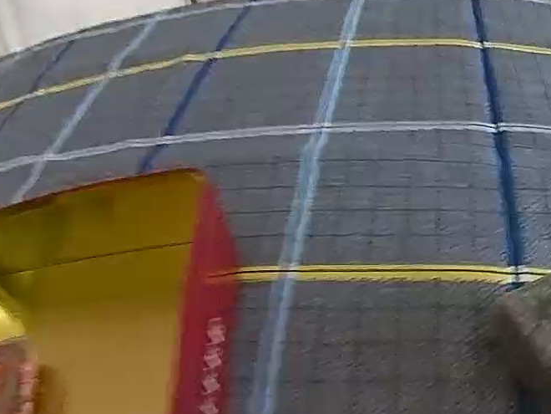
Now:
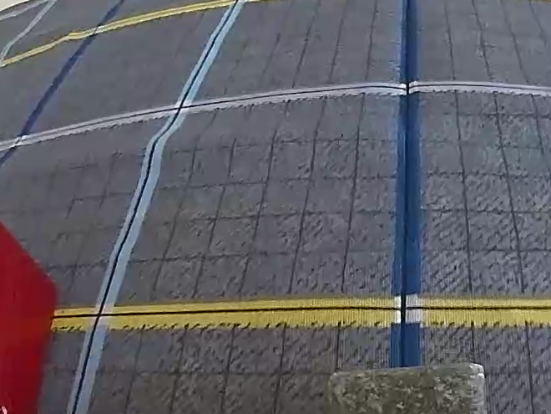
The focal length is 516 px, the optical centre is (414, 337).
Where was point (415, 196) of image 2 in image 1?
[514, 203]
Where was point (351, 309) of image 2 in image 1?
[481, 271]
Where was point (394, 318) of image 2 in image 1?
[511, 278]
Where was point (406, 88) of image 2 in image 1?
[497, 127]
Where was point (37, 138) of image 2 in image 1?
[185, 139]
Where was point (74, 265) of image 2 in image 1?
[257, 235]
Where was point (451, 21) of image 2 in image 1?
[520, 75]
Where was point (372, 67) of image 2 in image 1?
[470, 109]
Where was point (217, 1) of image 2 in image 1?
[326, 42]
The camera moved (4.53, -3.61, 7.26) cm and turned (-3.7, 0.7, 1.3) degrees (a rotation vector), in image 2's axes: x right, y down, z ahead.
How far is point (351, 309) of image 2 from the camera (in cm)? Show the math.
Match in image 1: (481, 271)
Lens distortion: small
Corrected for the turn = (481, 271) rotated by (3.7, -0.7, -1.3) degrees = (473, 235)
Disparity in x = 473 - 351 = 122 px
Pixels from centre = 473 - 414 = 59 px
Depth = (focal length · move right - pixels from centre · move ahead) / disparity = (516 · 4.53 - 59 · 7.26) / 122 = (2337.48 - 428.34) / 122 = 1909.14 / 122 = 15.6 cm
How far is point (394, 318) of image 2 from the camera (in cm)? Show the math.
Match in image 1: (511, 278)
Lens distortion: small
Corrected for the turn = (511, 278) rotated by (3.7, -0.7, -1.3) degrees = (504, 242)
Disparity in x = 504 - 394 = 110 px
Pixels from centre = 504 - 414 = 90 px
Depth = (focal length · move right - pixels from centre · move ahead) / disparity = (516 · 4.53 - 90 · 7.26) / 110 = (2337.48 - 653.4) / 110 = 1684.08 / 110 = 15.3 cm
